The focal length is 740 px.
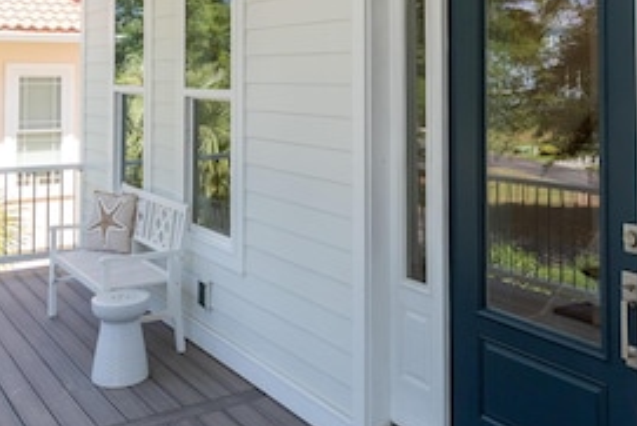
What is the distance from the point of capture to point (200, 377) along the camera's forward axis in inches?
156

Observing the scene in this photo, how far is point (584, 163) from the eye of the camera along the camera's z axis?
2.25m

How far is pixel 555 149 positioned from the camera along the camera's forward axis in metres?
2.34

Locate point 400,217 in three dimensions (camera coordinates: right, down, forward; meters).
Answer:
(0.33, 0.01, 2.99)

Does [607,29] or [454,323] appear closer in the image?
[607,29]

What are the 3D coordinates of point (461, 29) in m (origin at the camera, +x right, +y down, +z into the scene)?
(0.52, -0.66, 2.62)

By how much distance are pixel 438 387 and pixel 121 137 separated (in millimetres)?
3559

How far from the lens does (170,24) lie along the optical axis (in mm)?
4618

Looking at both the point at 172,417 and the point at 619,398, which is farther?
the point at 172,417

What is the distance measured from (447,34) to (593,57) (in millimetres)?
632

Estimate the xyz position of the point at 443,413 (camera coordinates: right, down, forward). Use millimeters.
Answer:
(461, 727, 2817)

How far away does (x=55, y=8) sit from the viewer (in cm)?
924

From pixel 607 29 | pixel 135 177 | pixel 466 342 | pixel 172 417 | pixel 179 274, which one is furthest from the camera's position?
pixel 135 177

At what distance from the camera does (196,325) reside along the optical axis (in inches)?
175

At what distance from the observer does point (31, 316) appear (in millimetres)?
4961

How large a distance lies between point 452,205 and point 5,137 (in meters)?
8.20

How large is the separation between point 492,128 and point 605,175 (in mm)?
498

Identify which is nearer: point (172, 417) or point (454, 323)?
point (454, 323)

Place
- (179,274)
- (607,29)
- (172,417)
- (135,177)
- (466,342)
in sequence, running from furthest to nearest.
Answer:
1. (135,177)
2. (179,274)
3. (172,417)
4. (466,342)
5. (607,29)

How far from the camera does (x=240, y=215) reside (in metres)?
3.92

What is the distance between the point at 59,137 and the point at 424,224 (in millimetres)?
8133

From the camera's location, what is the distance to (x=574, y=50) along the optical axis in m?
2.24

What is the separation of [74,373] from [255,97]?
5.64 feet
